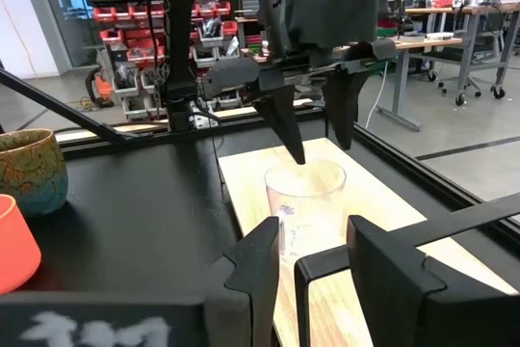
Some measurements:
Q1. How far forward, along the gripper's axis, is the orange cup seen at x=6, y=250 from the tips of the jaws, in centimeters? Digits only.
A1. 17.6

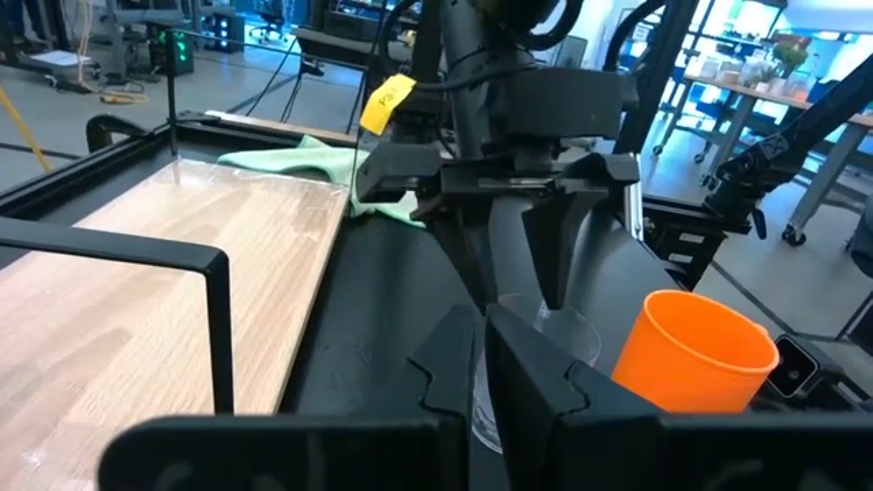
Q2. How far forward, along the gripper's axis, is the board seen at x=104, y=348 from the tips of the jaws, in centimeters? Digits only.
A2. 11.8

